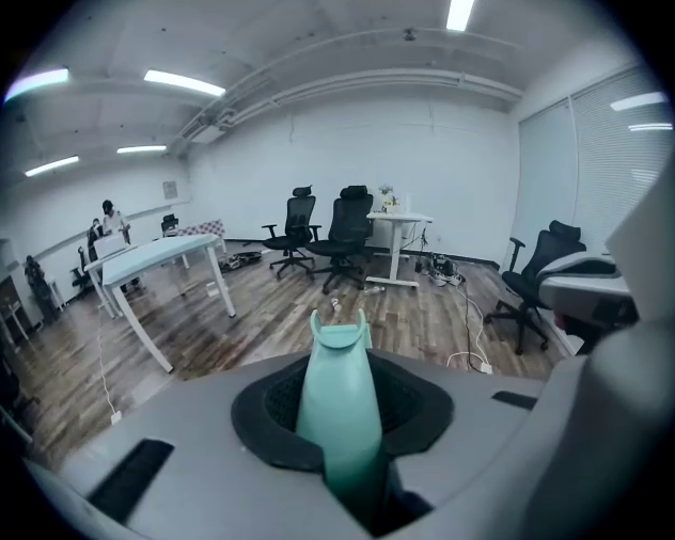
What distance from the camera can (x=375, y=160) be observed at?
234.8cm

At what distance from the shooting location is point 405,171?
2266mm

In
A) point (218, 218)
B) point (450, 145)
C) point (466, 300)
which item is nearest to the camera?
point (466, 300)

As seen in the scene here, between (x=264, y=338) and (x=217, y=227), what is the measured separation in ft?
9.787

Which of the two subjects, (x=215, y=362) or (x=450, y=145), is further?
(x=450, y=145)

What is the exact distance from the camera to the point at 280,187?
3.065 m

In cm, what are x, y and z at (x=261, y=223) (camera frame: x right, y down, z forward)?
(-181.6, -110.9, 356.6)

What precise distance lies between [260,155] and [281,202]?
1.214 meters

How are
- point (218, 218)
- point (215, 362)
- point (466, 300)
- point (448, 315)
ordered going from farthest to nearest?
point (218, 218), point (466, 300), point (448, 315), point (215, 362)

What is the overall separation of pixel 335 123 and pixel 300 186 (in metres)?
1.338

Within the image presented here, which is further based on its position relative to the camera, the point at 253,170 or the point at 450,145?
the point at 253,170

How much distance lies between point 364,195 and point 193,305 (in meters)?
2.406

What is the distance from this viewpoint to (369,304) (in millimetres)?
1479

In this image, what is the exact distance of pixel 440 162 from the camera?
2027mm

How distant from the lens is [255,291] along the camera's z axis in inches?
67.61

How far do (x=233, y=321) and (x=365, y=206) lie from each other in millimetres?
1868

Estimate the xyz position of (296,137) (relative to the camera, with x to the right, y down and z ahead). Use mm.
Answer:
(-794, -2565, 2553)

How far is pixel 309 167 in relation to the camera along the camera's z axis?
2.729m

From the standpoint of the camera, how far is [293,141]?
260.5 cm

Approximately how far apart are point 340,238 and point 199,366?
183.8cm

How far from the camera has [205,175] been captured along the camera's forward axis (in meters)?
3.551

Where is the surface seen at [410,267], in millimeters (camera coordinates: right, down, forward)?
(1069, -40, 2240)
